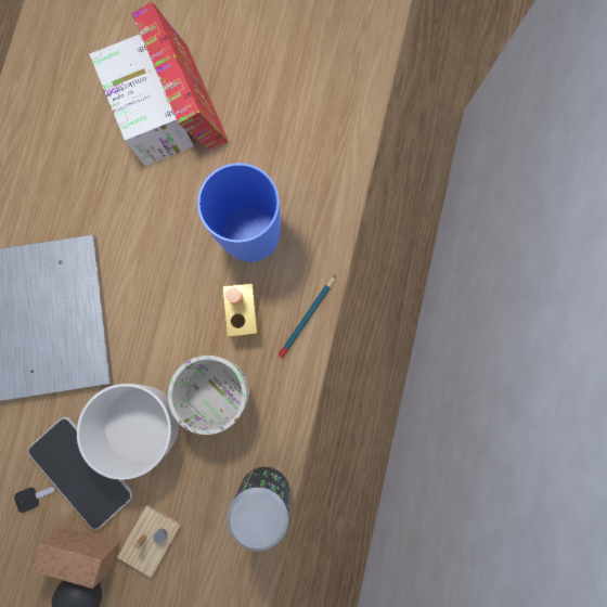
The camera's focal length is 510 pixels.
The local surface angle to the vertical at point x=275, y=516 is 90°.
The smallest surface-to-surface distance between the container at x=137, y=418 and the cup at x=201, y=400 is 0.5 cm.
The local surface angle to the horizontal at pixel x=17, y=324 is 0°.
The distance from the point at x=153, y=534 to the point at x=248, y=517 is 18.3 cm.
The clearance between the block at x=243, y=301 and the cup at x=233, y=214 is 3.3 cm.
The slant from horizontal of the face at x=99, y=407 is 85°.
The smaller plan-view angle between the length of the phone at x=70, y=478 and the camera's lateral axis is 47°.
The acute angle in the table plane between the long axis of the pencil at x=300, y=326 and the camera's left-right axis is 56°.
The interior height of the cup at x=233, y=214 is 14.0 cm.
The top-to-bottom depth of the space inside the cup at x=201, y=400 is 6.5 cm.
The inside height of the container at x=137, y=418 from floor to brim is 6.6 cm.
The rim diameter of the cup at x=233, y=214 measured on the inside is 8.6 cm.
